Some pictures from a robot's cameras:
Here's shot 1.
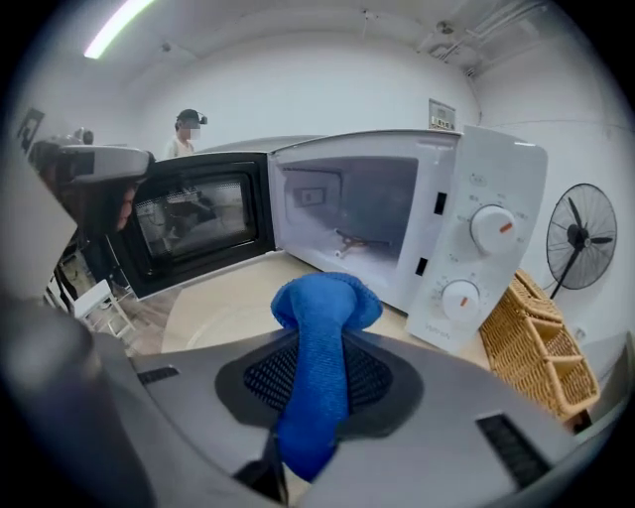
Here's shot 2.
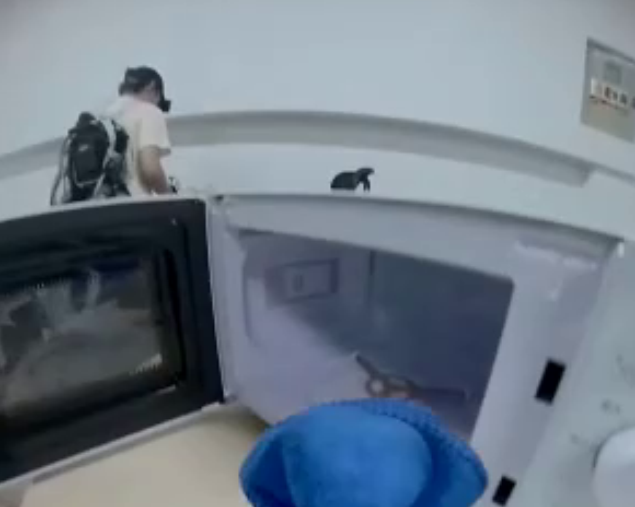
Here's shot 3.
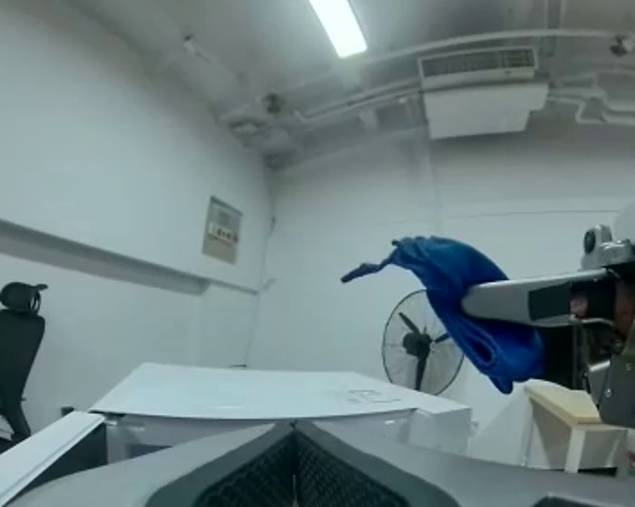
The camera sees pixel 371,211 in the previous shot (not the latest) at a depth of 8.1 in.
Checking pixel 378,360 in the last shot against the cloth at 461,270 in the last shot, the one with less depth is the cloth at 461,270 in the last shot.
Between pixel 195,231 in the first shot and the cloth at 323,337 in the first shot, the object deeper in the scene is pixel 195,231 in the first shot.
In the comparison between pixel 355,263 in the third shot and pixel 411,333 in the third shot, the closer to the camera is pixel 411,333 in the third shot.
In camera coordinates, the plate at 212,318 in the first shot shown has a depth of 8.0 in.
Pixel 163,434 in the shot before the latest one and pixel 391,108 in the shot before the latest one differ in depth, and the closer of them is pixel 163,434 in the shot before the latest one.
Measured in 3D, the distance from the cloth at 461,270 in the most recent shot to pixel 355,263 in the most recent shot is 92.9 in.
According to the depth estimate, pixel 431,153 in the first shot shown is 4.7 in from the camera.
